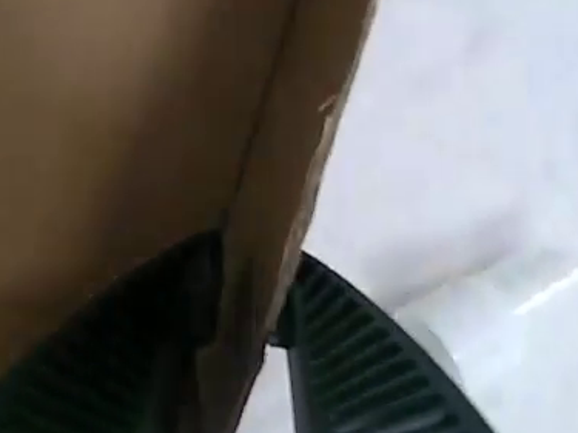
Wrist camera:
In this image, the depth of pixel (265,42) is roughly 15.4 centimeters.
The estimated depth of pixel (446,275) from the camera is 17.9 centimeters.
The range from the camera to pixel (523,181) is 18.4 centimeters.
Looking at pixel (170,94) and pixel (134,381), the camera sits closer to pixel (134,381).
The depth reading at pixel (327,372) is 9.9 centimeters.
